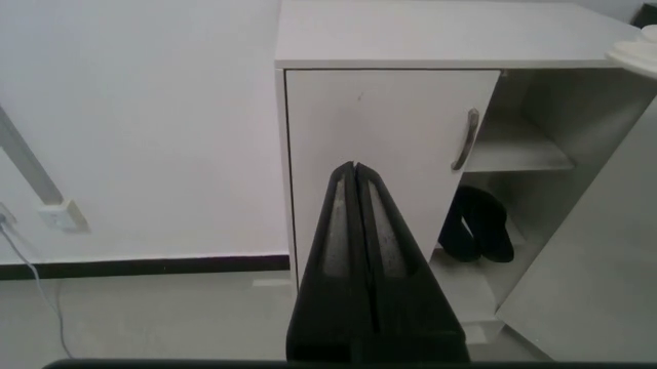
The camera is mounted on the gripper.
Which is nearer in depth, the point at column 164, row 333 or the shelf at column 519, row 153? shelf at column 519, row 153
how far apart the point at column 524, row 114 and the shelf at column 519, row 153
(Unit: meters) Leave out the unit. 0.167
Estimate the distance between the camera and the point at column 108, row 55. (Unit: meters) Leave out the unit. 0.580
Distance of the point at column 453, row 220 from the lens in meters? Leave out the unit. 0.720
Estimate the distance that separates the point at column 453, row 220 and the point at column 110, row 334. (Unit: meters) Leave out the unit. 0.919
